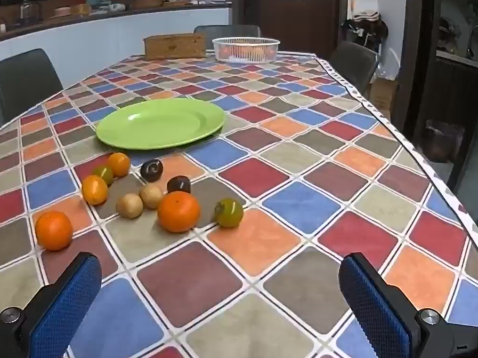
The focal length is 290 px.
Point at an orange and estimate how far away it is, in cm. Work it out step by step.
Location: (178, 211)
Edge pixels: (158, 218), (199, 204)
Size in pixels = sqrt((199 - 158)^2 + (218 - 204)^2) = 43 px
Real size ≈ 4.0 cm
Distance from the camera = focal length * real size / size in pixels = 290 * 4.0 / 43 = 27.0 cm
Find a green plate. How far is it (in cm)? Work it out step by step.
Location: (167, 122)
Edge pixels: (96, 130), (224, 117)
Size in pixels = sqrt((224 - 96)^2 + (130 - 117)^2) = 129 px
Real size ≈ 21.7 cm
Distance from the camera = focal length * real size / size in pixels = 290 * 21.7 / 129 = 48.8 cm
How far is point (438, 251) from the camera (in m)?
0.230
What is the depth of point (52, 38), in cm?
129.5
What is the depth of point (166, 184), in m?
0.348
